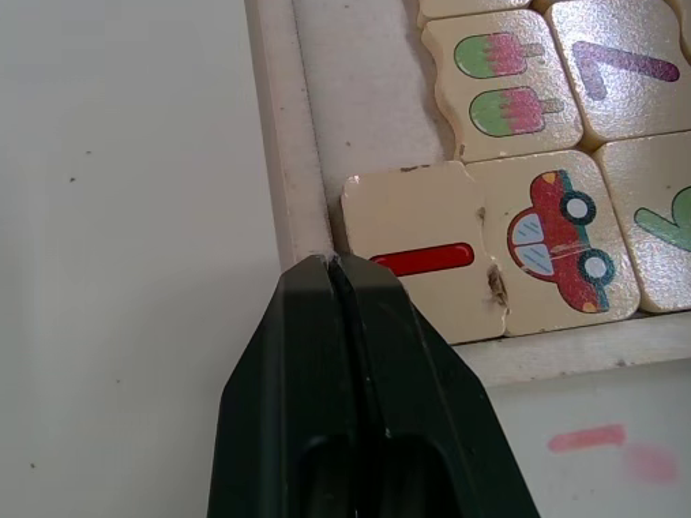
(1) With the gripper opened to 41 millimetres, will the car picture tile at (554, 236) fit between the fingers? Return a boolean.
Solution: True
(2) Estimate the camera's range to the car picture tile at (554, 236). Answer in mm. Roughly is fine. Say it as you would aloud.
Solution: One hundred five millimetres.
